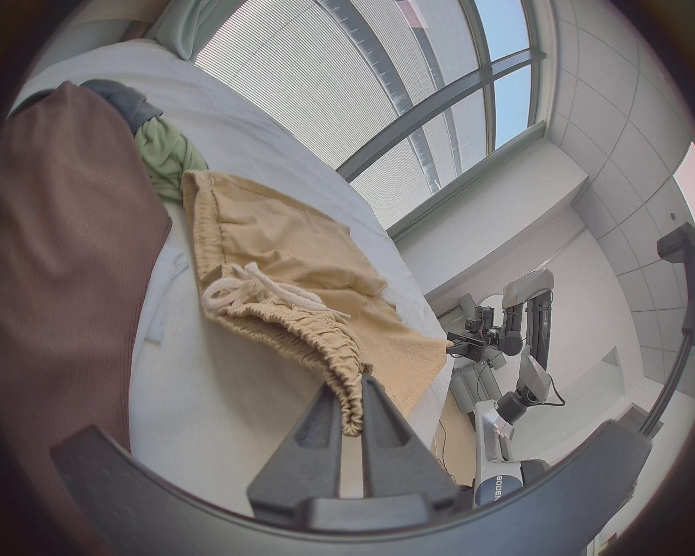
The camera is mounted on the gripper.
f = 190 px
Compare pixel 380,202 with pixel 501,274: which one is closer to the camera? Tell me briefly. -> Pretty sure it's pixel 380,202.
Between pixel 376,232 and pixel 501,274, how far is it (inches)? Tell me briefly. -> I'd say 88.8 inches.
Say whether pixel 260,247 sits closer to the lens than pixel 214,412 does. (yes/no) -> no
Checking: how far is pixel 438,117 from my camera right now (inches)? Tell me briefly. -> I'd estimate 45.0 inches.
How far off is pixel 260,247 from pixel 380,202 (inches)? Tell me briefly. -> About 71.5 inches apart.
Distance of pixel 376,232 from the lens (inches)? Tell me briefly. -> It's roughly 41.9 inches from the lens.
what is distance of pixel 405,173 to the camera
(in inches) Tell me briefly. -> 62.4 inches, roughly.
